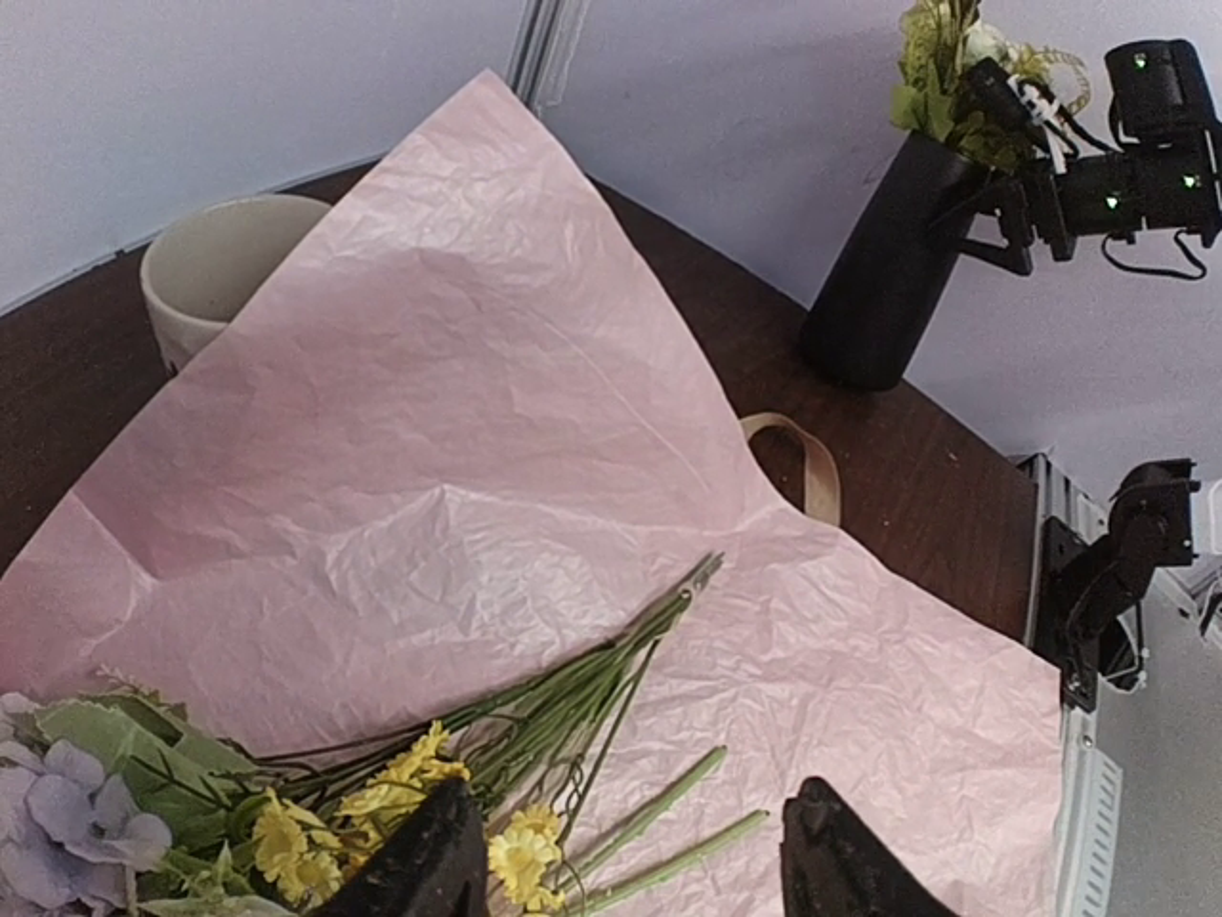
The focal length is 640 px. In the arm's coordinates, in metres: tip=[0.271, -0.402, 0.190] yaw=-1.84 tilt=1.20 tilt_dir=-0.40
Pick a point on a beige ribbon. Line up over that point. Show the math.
Beige ribbon: at (821, 478)
Going straight down, the gripper lands at: (511, 889)
Error right in the picture ≈ 0.190 m
Error up in the picture ≈ 0.272 m
Picture right, in the arm's axes = (cos(yaw), sin(yaw)) = (cos(-1.84), sin(-1.84)) = (-0.266, -0.964)
Picture up, in the arm's axes = (-sin(yaw), cos(yaw)) = (0.964, -0.266)
Move = error right * picture right + error up * picture up = 0.190 * (-0.266, -0.964) + 0.272 * (0.964, -0.266) = (0.212, -0.256) m
Goal = tip + move = (0.271, -0.402) + (0.212, -0.256) = (0.483, -0.658) m
Length of the move = sqrt(0.212^2 + (-0.256)^2) = 0.332 m
Lined up before moving (within 0.02 m)? 0.332 >= 0.02, so no
